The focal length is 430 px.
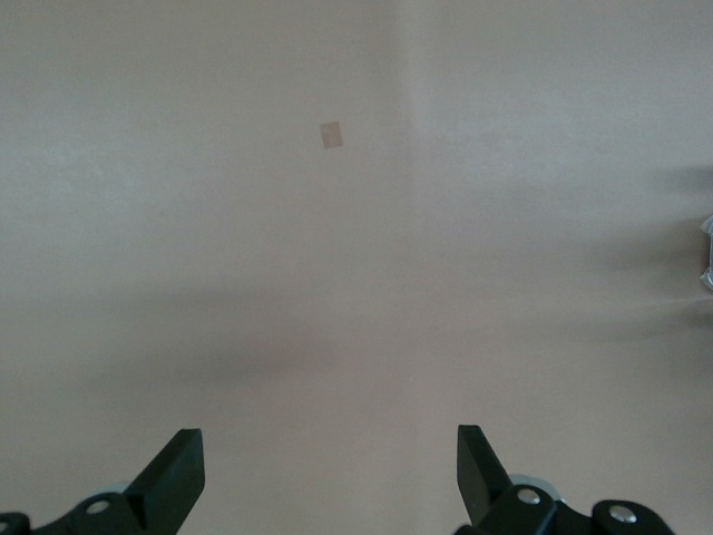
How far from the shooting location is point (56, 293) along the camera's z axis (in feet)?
1.859

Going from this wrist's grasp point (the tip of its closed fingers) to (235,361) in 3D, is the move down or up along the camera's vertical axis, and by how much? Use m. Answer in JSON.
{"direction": "down", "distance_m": 0.058}

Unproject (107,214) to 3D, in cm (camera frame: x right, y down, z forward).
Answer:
(-32.5, -7.4, 55.2)

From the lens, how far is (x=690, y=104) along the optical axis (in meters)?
0.529

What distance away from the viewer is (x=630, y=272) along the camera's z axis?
560 mm

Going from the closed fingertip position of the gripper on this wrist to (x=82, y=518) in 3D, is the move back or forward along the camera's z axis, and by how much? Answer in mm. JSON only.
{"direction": "back", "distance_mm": 65}

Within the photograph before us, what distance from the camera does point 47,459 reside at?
60.1 cm

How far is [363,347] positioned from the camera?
57.6 cm

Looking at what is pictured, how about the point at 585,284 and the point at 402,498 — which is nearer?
the point at 585,284

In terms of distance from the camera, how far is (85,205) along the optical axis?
0.550m

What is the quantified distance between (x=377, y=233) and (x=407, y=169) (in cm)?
8.8

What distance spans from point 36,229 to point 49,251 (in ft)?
0.106

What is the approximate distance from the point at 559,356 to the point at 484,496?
519 mm

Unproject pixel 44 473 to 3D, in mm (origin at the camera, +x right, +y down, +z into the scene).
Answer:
(-446, 283, 604)

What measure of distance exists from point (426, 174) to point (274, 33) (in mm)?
250

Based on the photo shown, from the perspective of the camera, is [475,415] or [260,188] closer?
[260,188]

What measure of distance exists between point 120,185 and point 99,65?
0.146 m

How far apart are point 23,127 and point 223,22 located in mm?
283

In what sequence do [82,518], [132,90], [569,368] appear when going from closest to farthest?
1. [82,518]
2. [132,90]
3. [569,368]

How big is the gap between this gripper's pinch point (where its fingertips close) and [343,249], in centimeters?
40.4

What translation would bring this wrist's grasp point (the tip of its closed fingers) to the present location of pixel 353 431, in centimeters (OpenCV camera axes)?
(0.2, 15.7, 42.9)

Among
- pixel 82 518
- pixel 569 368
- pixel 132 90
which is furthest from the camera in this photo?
pixel 569 368

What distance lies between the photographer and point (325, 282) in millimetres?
563

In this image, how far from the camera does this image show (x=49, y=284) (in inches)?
22.24

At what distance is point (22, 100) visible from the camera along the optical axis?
0.531m

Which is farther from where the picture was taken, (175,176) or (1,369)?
(1,369)

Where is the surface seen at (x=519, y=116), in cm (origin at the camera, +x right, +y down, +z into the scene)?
(19.8, -19.3, 53.2)
